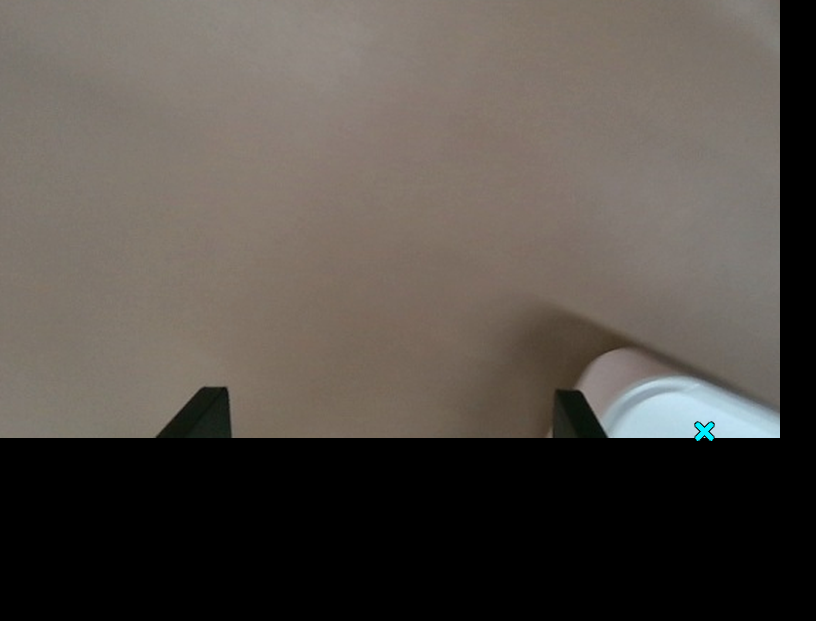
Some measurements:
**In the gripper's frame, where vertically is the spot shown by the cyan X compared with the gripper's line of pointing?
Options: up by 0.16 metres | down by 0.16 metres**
down by 0.16 metres

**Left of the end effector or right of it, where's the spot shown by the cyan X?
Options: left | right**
right

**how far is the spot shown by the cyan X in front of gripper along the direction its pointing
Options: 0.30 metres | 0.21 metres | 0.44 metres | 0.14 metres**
0.30 metres

